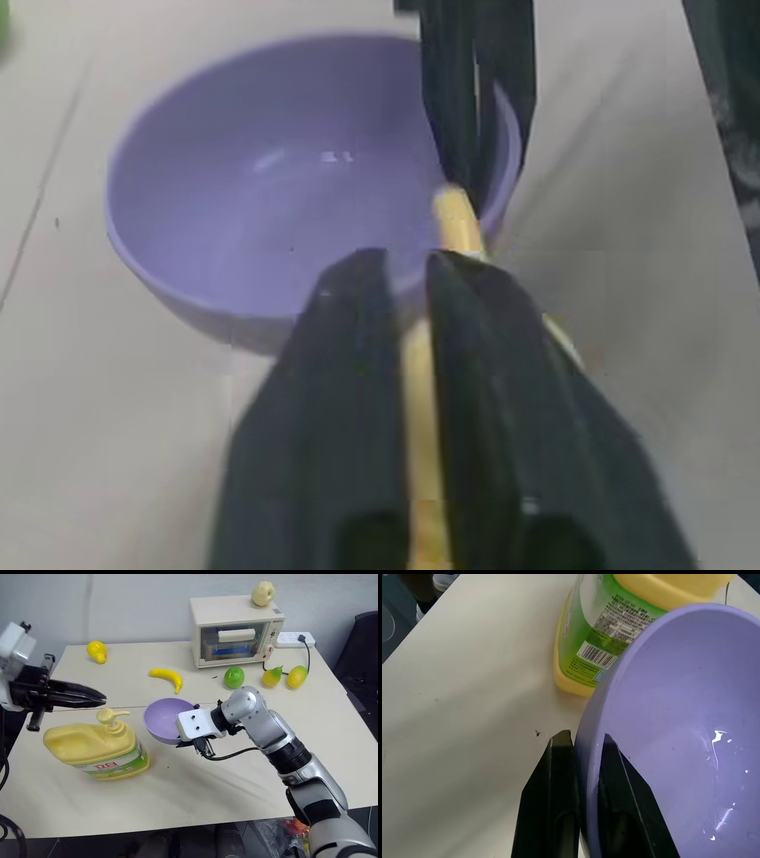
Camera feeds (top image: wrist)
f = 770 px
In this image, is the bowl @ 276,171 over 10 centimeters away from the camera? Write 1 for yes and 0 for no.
1

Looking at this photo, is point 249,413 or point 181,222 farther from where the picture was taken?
Point 181,222.

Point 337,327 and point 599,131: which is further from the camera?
Point 599,131.

